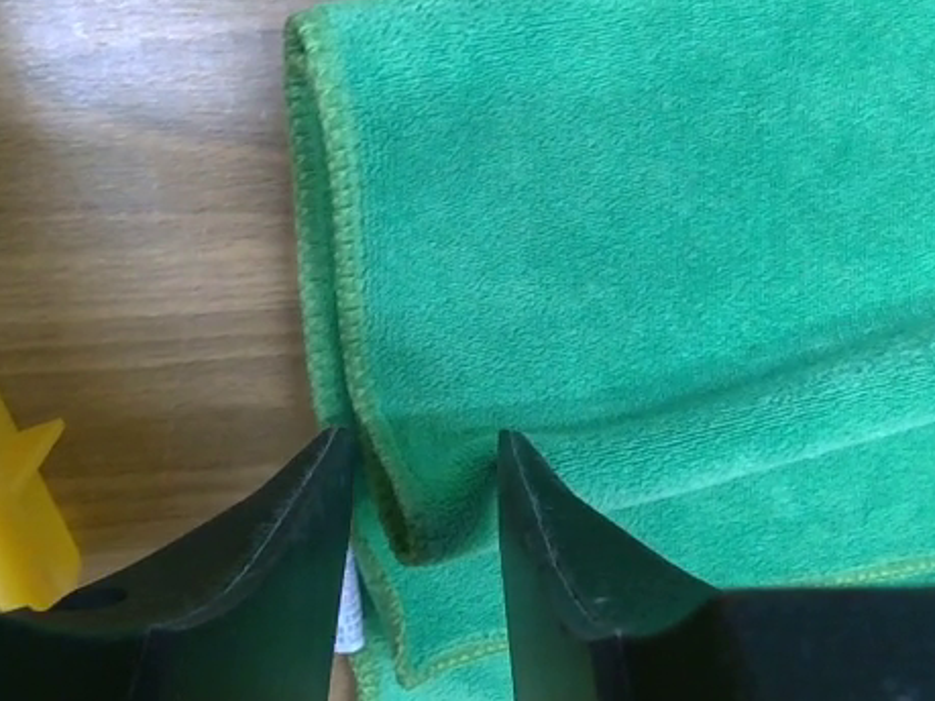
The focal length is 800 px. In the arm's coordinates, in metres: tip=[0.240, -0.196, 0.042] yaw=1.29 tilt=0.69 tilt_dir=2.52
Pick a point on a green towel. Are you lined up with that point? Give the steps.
Green towel: at (744, 231)
Where the gripper would land, going straight down: (412, 436)
Error right in the image: about 0.074 m
Error up in the image: about 0.038 m
Image right, in the arm's axes = (cos(yaw), sin(yaw)) = (cos(1.29), sin(1.29)) = (0.277, 0.961)
Image up, in the arm's axes = (-sin(yaw), cos(yaw)) = (-0.961, 0.277)
Move = error right * image right + error up * image up = 0.074 * (0.277, 0.961) + 0.038 * (-0.961, 0.277) = (-0.016, 0.082) m
New position = tip + move = (0.240, -0.196) + (-0.016, 0.082) = (0.224, -0.114) m
Distance to move = sqrt((-0.016)^2 + 0.082^2) = 0.084 m
Lined up (within 0.02 m)? 0.084 >= 0.02, so no
